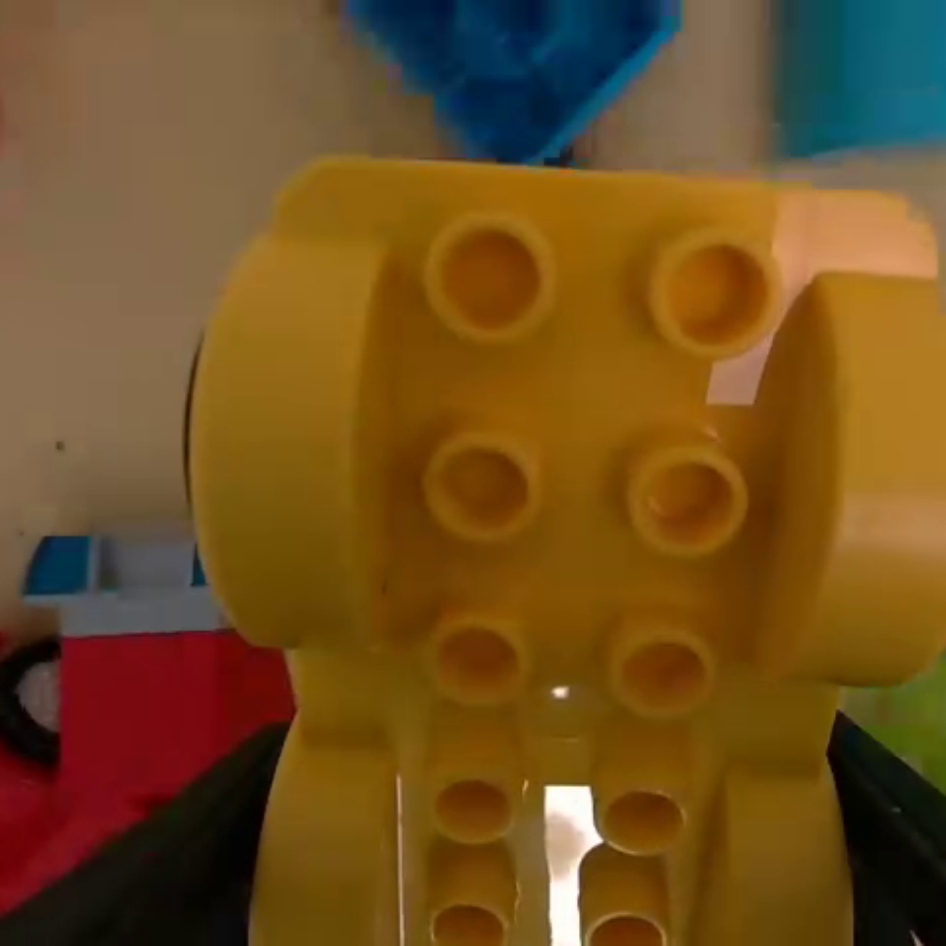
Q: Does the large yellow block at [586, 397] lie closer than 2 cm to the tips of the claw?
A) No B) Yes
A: A
